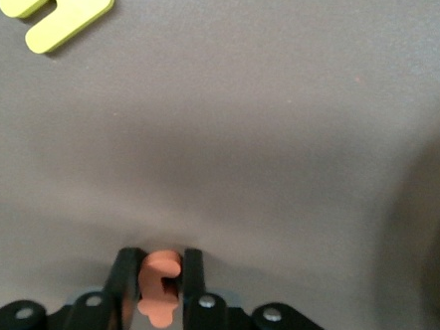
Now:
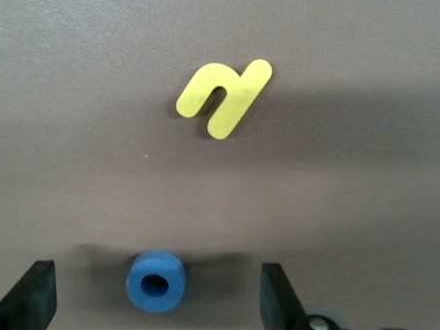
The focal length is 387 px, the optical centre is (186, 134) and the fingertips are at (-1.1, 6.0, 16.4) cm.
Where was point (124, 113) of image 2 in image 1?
out of view
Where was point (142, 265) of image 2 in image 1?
out of view
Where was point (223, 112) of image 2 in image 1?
[47, 25]
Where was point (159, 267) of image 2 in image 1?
out of view
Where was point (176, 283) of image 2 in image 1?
out of view
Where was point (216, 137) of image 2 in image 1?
[32, 49]
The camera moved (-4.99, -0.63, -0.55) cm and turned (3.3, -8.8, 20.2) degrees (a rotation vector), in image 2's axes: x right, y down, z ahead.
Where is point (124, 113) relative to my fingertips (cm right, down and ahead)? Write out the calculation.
Same point in image 1: out of view, so can't triangulate
Estimated depth ≈ 15.5 cm
Right of the camera = (x − centre x) × depth ÷ focal length = (124 − 186) × 15.5 ÷ 387 = -2.5 cm
Down from the camera = (y − centre y) × depth ÷ focal length = (113 − 134) × 15.5 ÷ 387 = -0.8 cm
From the fingertips = (right, down, depth) − fingertips = (-2.5, -0.8, 15.5) − (-1.1, 6.0, 16.4) = (-1.4, -6.8, -0.9) cm
Between the fingers? no
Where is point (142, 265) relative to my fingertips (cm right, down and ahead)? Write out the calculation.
Same point in image 1: out of view, so can't triangulate
Estimated depth ≈ 15.9 cm
Right of the camera = (x − centre x) × depth ÷ focal length = (142 − 186) × 15.9 ÷ 387 = -1.8 cm
Down from the camera = (y − centre y) × depth ÷ focal length = (265 − 134) × 15.9 ÷ 387 = 5.4 cm
From the fingertips = (right, down, depth) − fingertips = (-1.8, 5.4, 15.9) − (-1.1, 6.0, 16.4) = (-0.7, -0.6, -0.5) cm
Between the fingers? yes
